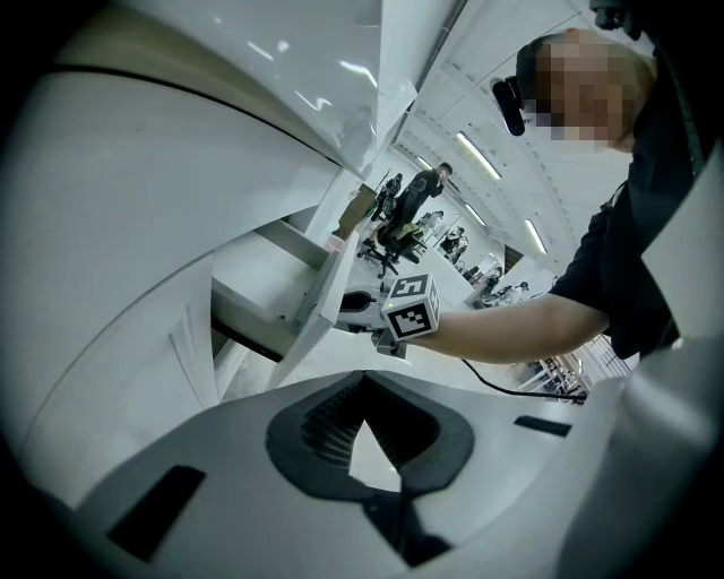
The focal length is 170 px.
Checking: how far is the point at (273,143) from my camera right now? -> 9.2 centimeters
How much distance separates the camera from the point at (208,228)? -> 8.3 centimeters
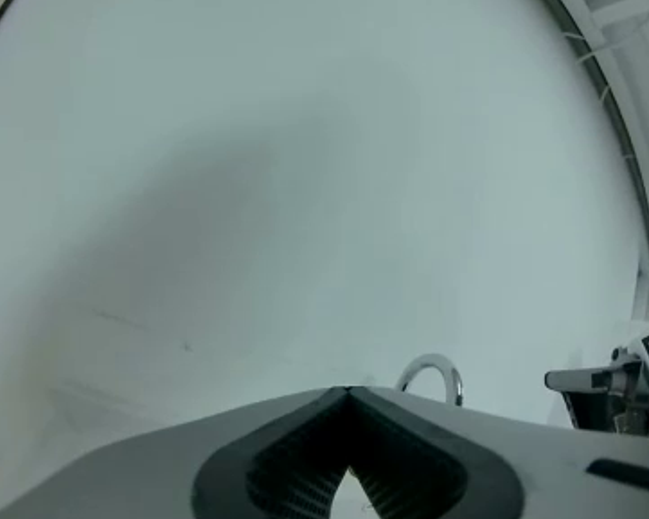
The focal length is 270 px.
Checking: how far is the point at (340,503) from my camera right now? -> 41.2 centimeters
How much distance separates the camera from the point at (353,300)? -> 47.3 centimeters
